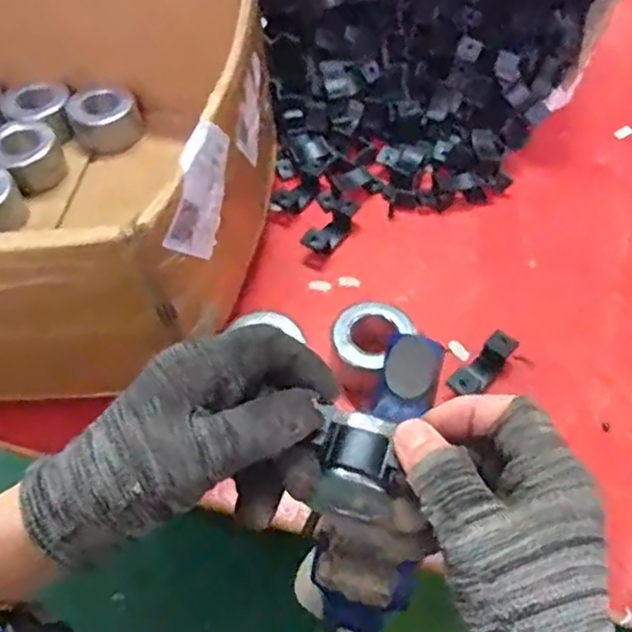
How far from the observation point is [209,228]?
1.360 feet

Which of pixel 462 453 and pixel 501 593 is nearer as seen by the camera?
pixel 501 593

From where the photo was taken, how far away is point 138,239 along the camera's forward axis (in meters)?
0.357

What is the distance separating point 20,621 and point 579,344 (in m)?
0.426

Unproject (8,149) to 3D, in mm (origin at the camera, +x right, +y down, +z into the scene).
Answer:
(-274, -148, 591)

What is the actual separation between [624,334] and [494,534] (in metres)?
0.352

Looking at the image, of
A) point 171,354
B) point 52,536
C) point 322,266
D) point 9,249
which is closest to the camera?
point 52,536

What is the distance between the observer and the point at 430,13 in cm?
60.8

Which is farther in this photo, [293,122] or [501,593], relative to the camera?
[293,122]

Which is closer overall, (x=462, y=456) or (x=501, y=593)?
(x=501, y=593)

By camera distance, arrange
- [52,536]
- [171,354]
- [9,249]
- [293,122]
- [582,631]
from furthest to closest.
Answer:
[293,122]
[9,249]
[171,354]
[52,536]
[582,631]

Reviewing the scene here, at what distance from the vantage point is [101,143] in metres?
0.639

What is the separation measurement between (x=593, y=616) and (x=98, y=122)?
0.568 metres

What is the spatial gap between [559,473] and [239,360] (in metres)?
0.139

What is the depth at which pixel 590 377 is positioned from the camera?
1.637 ft

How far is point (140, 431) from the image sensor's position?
261mm

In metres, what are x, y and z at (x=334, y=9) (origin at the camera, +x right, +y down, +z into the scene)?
(0.018, -0.295, 0.631)

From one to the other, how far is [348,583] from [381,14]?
0.515 metres

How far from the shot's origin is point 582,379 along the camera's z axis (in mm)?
497

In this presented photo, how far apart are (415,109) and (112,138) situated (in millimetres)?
293

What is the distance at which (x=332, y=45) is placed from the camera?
63.0 cm

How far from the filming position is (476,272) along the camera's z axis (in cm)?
55.4

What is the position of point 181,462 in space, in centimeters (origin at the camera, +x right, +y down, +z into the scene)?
(-5.2, 5.7, 25.5)
